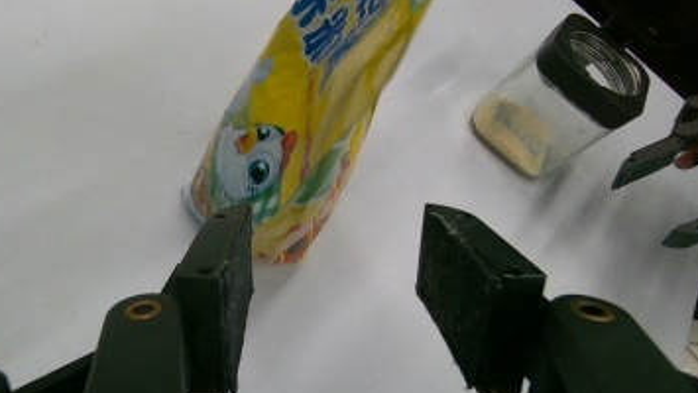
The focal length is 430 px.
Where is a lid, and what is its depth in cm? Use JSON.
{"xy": [584, 52], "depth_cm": 29.2}
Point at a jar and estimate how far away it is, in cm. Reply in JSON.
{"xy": [571, 95], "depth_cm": 27.2}
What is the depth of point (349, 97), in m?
0.147
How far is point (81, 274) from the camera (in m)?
0.190
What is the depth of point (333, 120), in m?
0.153
